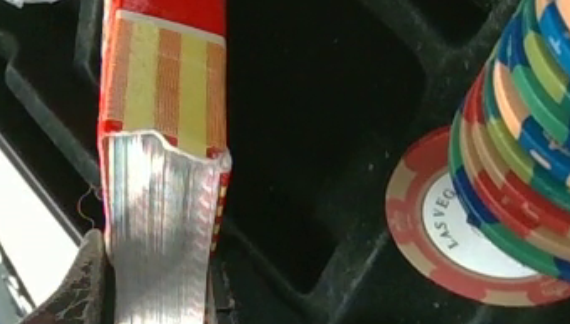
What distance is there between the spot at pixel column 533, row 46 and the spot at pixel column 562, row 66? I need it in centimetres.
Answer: 0.6
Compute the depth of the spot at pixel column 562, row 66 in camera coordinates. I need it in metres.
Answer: 0.095
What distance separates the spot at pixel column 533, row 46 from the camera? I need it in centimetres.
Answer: 10.0
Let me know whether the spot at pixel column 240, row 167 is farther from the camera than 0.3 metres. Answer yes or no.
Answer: No
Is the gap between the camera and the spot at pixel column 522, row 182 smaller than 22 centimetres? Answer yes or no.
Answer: Yes
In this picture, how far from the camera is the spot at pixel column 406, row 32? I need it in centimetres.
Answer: 13.4
